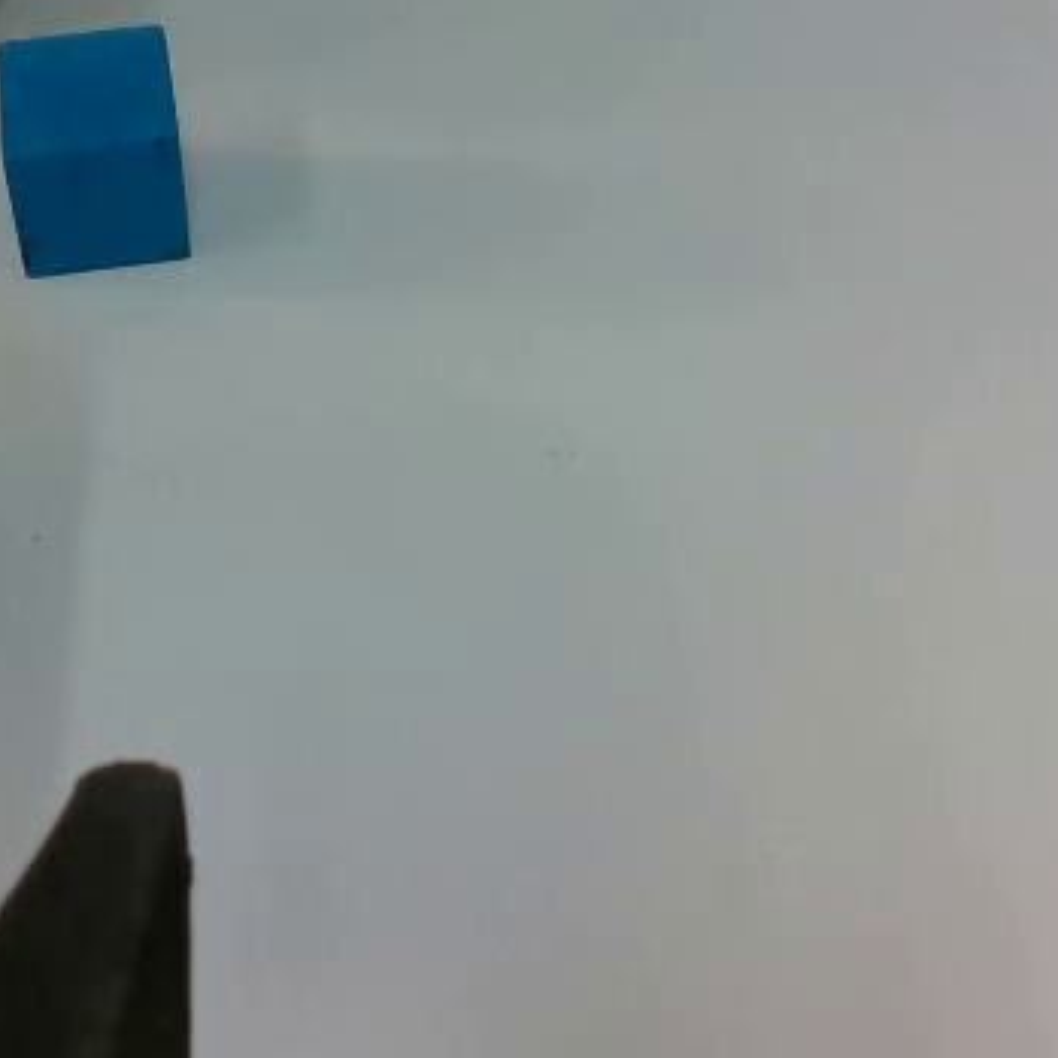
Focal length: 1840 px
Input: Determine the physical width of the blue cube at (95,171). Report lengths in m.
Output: 0.048 meters
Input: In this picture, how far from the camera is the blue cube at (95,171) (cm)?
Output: 50.6 centimeters
